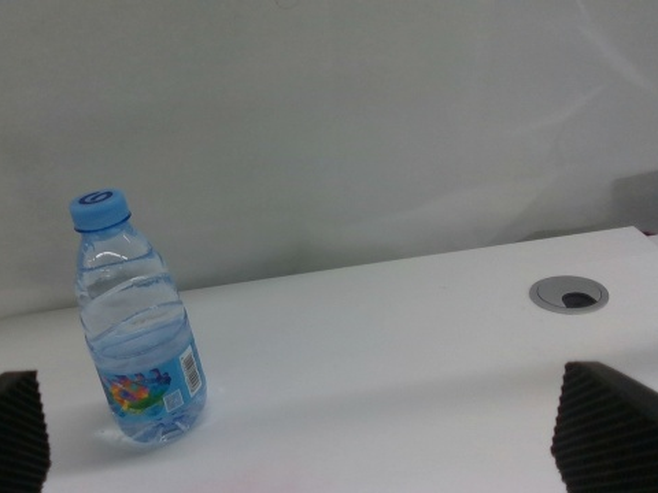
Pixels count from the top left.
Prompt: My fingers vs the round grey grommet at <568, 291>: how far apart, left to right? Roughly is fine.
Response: Right: 22 centimeters.

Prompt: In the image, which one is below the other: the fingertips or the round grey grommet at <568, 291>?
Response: The fingertips.

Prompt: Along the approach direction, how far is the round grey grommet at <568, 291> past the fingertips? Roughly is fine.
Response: 35 centimeters.

